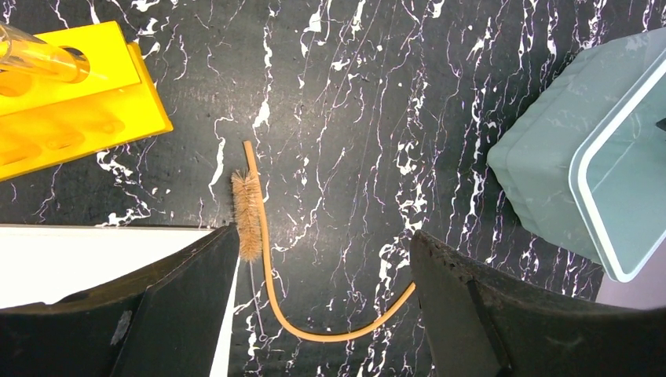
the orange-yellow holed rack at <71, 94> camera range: 20.9 centimeters
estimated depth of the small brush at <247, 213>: 34.0 centimeters
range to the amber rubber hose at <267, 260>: 37.6 centimeters
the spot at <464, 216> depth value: 48.6 centimeters
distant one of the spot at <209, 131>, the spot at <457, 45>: the spot at <457, 45>
